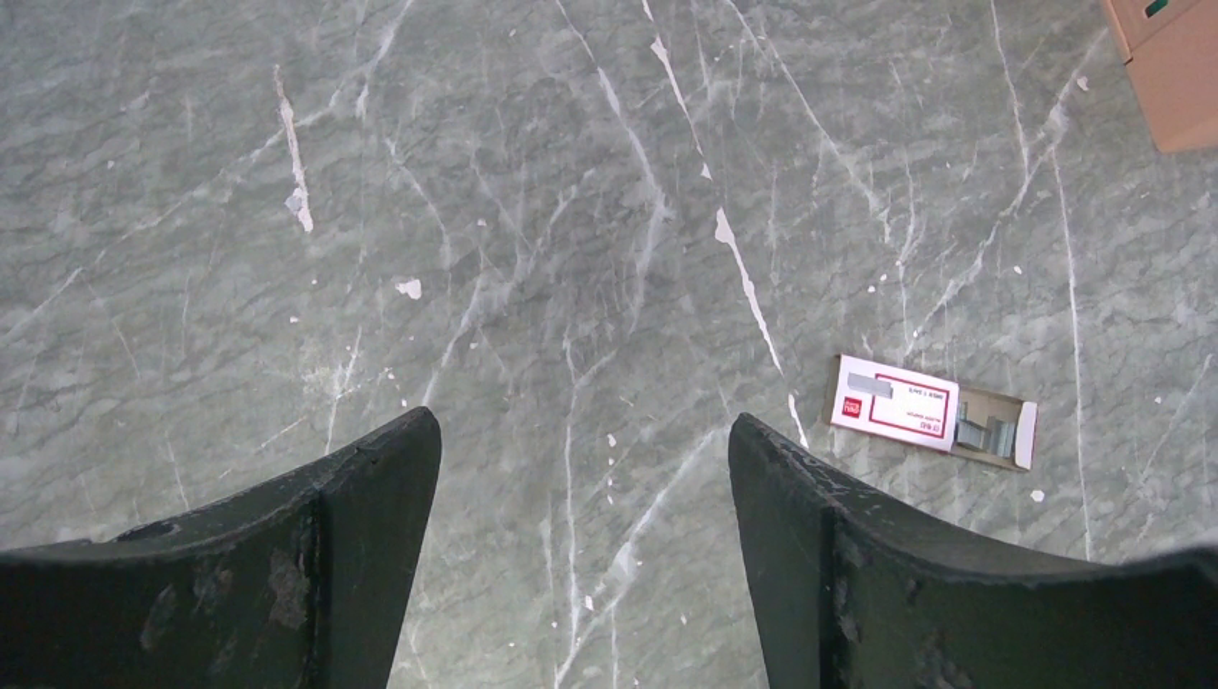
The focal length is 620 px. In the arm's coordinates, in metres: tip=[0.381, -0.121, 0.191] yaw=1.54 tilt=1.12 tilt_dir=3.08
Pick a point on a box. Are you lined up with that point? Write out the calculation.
Box: pixel (902, 405)
Going straight down, the gripper lands at: (568, 460)
Error right in the picture ≈ 0.178 m
Error up in the picture ≈ 0.031 m
Picture right, in the arm's axes = (cos(yaw), sin(yaw)) = (cos(1.54), sin(1.54)) = (0.031, 1.000)
Picture up, in the arm's axes = (-sin(yaw), cos(yaw)) = (-1.000, 0.031)
Move = error right * picture right + error up * picture up = 0.178 * (0.031, 1.000) + 0.031 * (-1.000, 0.031) = (-0.025, 0.179) m
New position = tip + move = (0.381, -0.121) + (-0.025, 0.179) = (0.356, 0.058) m
Distance to move = sqrt((-0.025)^2 + 0.179^2) = 0.181 m
Lined up (within 0.02 m)? 0.181 >= 0.02, so no
